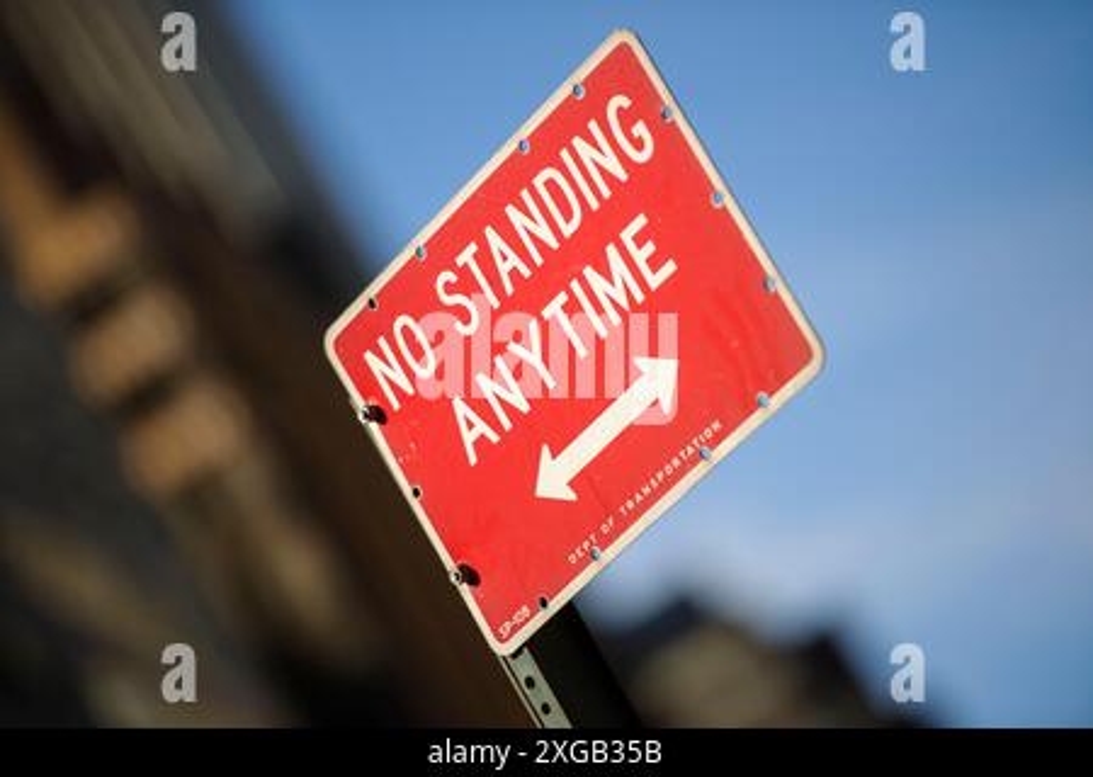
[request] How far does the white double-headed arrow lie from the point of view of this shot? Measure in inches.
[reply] 42.4 in.
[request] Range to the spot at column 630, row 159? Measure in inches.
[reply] 41.9 in.
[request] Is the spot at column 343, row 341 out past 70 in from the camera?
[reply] No.
